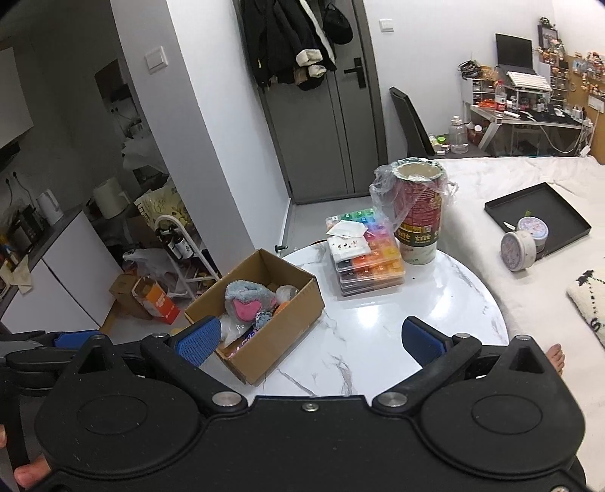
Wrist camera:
Prompt: what depth is the open cardboard box at (291, 322) at
Give it in cm. Format: JSON
Response: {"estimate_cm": 44.7}

Prompt: Does the white marble round table at (435, 303) or the spot at (260, 69) sit farther from the camera? Format: JSON
Response: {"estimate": "spot at (260, 69)"}

Prompt: the plastic bag at (385, 192) vs the spot at (157, 282), which is further away
Format: JSON
Response: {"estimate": "spot at (157, 282)"}

Prompt: Would you say the spot at (329, 280) sits under 30 centimeters away from the camera? Format: JSON
Response: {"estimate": false}

Prompt: Tell me the distance from the camera to the spot at (205, 434). Give it in cm. Format: JSON
Response: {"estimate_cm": 4.4}

